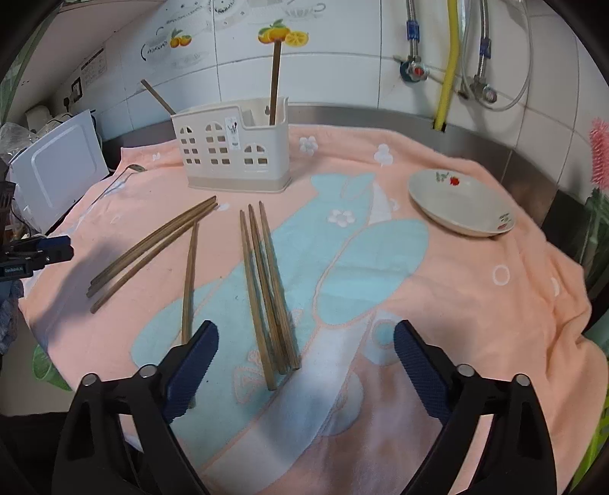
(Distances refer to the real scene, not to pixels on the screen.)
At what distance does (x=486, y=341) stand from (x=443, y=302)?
6.0cm

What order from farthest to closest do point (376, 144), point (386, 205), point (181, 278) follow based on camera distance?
point (376, 144) → point (386, 205) → point (181, 278)

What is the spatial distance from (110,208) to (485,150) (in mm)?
774

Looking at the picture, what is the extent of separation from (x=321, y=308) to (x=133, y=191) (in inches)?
18.61

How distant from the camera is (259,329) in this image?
7.40 inches

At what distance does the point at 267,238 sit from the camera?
0.266m

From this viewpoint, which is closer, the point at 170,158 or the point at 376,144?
the point at 376,144

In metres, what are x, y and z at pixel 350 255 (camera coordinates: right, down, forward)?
(0.050, -0.003, 0.249)

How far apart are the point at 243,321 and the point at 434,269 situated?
202 millimetres

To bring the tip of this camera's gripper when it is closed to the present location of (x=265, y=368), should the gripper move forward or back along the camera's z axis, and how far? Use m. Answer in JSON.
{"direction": "forward", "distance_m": 0.036}

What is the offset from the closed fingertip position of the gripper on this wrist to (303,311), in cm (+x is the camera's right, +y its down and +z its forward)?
(-0.2, 1.0, 7.3)

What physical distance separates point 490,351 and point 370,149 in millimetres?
382

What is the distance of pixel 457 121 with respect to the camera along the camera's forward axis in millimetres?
326

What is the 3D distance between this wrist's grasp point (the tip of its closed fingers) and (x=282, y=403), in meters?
0.072

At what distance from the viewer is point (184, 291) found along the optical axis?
21.6 centimetres

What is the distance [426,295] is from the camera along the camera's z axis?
8.03 inches

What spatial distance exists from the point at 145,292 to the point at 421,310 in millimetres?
287

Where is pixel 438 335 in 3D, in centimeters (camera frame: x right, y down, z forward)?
(11.7, 6.6, 17.2)

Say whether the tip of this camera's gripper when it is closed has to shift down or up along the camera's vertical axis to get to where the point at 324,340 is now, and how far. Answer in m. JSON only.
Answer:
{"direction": "down", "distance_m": 0.029}

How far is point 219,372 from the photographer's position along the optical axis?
0.532ft

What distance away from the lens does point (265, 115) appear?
0.312 m

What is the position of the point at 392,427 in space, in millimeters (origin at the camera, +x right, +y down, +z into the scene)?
(62, 117, 123)

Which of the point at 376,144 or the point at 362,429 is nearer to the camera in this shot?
the point at 362,429

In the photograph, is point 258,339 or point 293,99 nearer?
point 258,339

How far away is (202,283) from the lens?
0.745ft

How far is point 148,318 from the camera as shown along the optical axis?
194 millimetres

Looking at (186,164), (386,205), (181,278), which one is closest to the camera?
(181,278)
